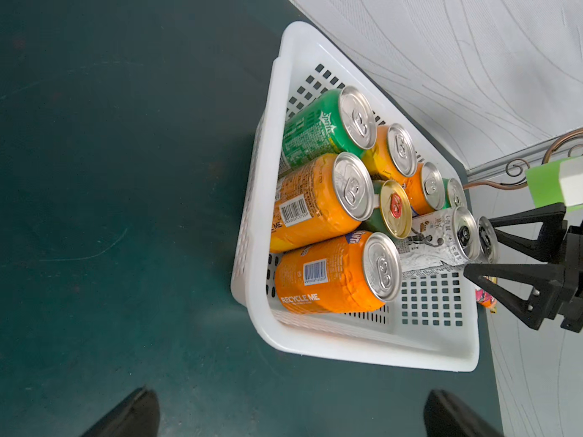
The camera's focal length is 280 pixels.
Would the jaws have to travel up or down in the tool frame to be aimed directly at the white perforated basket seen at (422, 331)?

Down

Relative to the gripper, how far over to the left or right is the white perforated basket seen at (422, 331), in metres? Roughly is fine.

Right 0.18 metres

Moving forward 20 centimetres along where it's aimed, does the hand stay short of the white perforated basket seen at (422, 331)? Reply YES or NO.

YES

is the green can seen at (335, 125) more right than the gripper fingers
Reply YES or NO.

YES

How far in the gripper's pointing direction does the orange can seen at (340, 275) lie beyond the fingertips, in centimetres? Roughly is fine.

Approx. 13 centimetres

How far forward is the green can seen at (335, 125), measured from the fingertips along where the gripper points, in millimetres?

Approx. 191 millimetres

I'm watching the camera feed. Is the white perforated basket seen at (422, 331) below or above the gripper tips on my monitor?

Above

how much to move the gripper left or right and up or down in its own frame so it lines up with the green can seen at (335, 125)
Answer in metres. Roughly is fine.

Right 0.04 metres; up 0.06 metres

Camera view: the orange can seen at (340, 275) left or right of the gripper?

Right

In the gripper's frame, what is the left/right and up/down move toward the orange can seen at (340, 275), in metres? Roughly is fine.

Right 0.04 metres; down 0.03 metres

